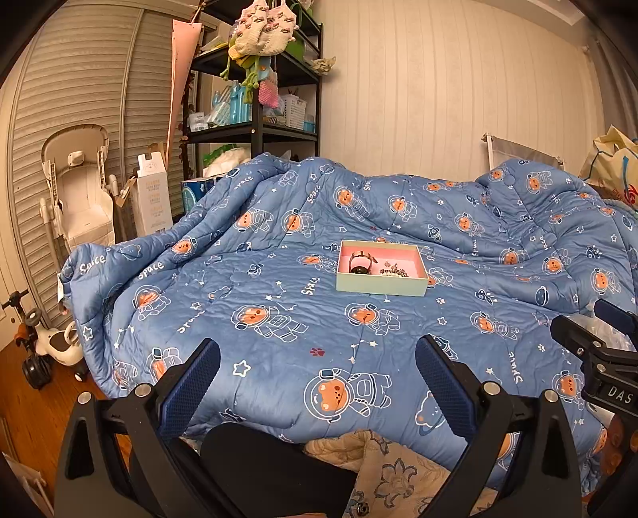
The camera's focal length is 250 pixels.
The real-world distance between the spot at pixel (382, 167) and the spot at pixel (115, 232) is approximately 177 cm.
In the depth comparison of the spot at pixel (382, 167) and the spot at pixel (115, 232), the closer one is the spot at pixel (115, 232).
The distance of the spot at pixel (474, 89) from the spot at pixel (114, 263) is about 197 cm.
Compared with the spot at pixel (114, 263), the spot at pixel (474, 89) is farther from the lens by 64 cm.
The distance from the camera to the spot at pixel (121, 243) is 46 cm.
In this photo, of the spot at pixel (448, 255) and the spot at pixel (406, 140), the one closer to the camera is the spot at pixel (448, 255).
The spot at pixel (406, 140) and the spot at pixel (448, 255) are 105 cm apart.
